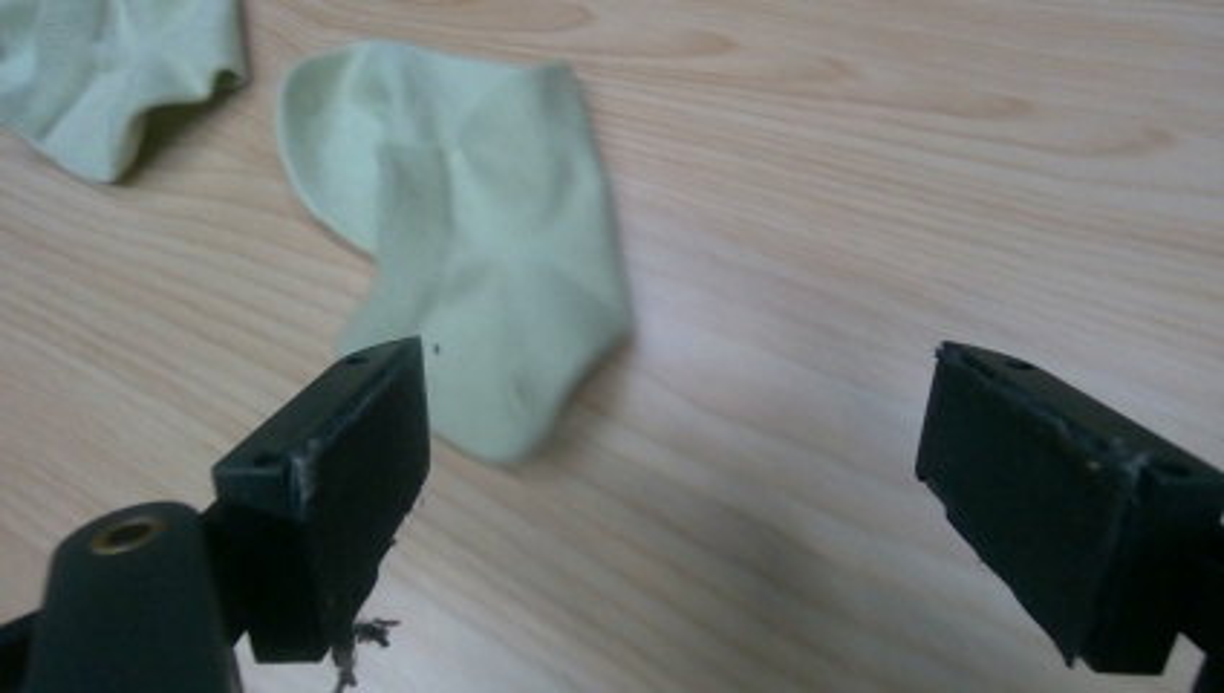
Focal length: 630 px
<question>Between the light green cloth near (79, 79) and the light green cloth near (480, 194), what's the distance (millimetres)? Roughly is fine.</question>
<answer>Around 170 millimeters</answer>
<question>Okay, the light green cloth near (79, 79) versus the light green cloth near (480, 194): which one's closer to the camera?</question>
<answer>The light green cloth near (480, 194)</answer>
